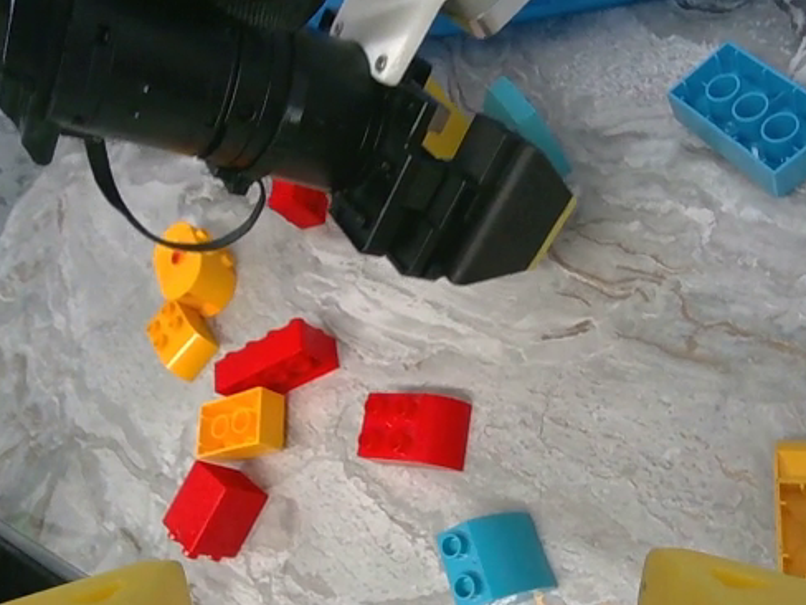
If the robot finishes with the small light blue brick @ (758, 118) and moves on to the red block @ (212, 514), is its sideways motion in the image to the right or left?
(A) right
(B) left
B
Does nudging the small light blue brick @ (758, 118) toward the right edge of the picture mean closing in on the red block @ (212, 514) sideways?
(A) yes
(B) no
B
Discarding the one that sits higher in the picture, which of the small light blue brick @ (758, 118) or the red block @ (212, 514) is kept?
(A) the red block
(B) the small light blue brick
A
